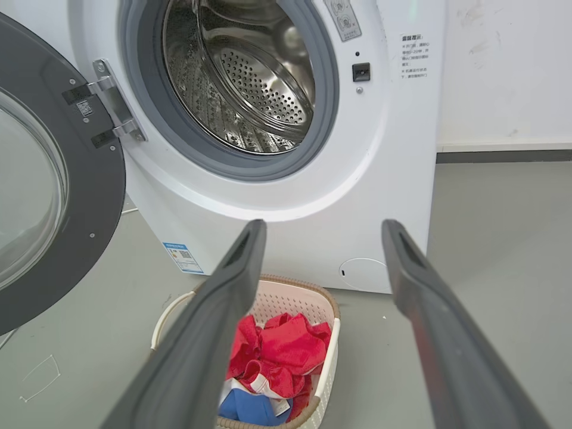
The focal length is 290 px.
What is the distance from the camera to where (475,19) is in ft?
2.336

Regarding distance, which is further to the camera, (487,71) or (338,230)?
(487,71)

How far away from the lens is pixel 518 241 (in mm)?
672

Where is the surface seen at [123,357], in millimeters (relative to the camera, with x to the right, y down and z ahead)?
(-367, 324, 701)

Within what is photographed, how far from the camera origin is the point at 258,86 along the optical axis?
0.794 metres

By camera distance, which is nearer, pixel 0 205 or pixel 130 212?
pixel 0 205

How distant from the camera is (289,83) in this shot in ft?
2.559

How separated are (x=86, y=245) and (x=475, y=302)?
2.457ft

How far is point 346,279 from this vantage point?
2.056 ft

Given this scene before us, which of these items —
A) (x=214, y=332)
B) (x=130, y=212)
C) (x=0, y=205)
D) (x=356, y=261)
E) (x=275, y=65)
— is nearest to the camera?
(x=214, y=332)

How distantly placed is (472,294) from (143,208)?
745 millimetres

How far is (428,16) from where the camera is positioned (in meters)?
0.291

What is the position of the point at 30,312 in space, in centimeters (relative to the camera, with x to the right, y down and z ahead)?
(-40.0, 15.4, 49.2)

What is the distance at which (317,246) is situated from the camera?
58.3 cm

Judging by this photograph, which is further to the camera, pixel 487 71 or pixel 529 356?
pixel 487 71

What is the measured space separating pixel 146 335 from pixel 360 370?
0.503m

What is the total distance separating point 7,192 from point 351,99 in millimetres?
490

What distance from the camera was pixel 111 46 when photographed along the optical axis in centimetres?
47.0

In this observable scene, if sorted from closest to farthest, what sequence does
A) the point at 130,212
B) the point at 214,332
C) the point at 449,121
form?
the point at 214,332 → the point at 449,121 → the point at 130,212

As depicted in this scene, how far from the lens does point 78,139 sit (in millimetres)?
480

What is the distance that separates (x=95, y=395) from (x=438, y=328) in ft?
2.633

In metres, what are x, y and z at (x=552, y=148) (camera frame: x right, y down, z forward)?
(0.839, -0.209, 0.831)

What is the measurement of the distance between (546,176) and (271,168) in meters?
0.880
